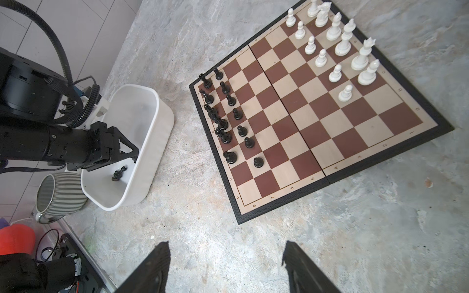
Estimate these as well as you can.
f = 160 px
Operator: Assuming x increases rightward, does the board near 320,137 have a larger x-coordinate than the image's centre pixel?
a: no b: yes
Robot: b
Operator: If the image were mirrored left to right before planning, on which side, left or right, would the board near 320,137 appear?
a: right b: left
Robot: b
